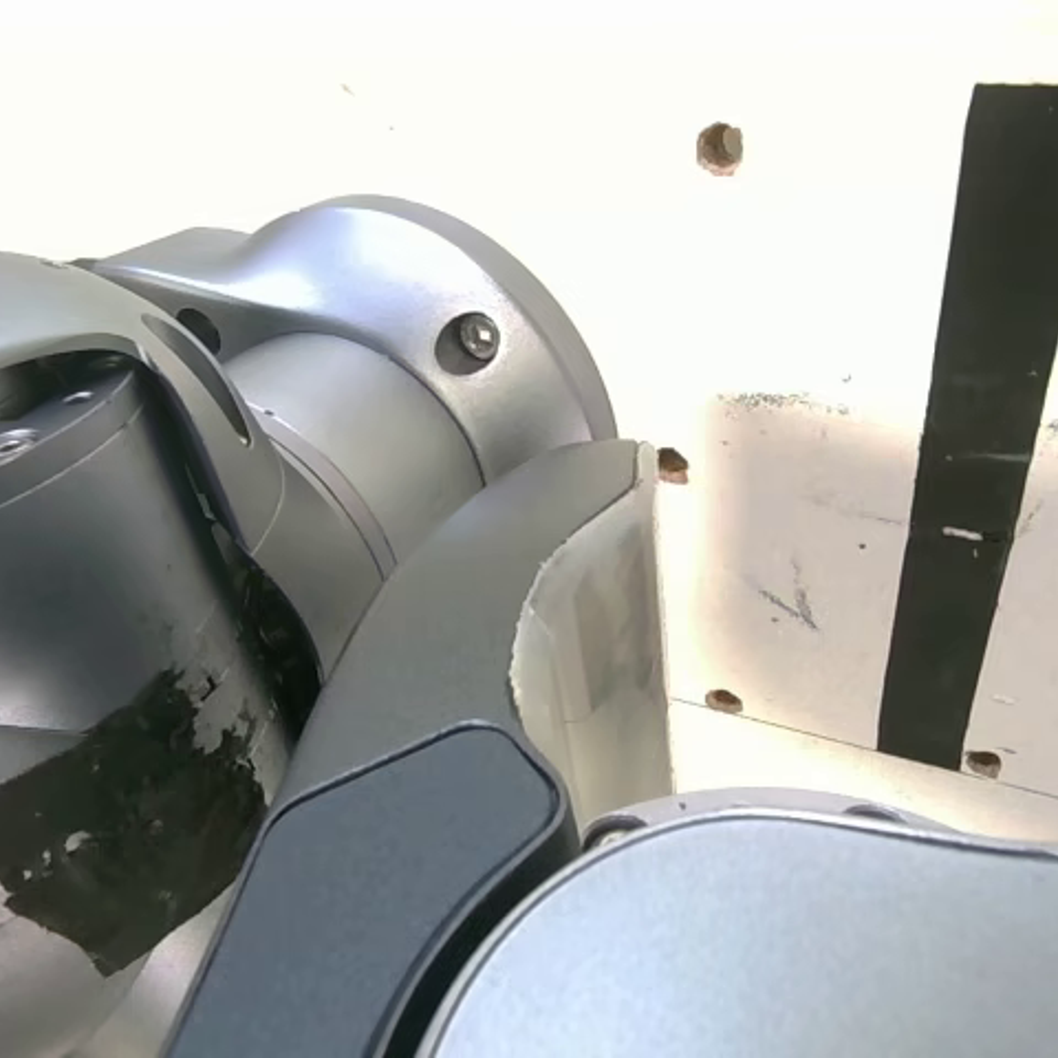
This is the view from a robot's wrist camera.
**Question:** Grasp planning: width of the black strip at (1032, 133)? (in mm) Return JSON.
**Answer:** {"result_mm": 20}

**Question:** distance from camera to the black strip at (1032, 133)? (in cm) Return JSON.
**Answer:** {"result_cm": 13}

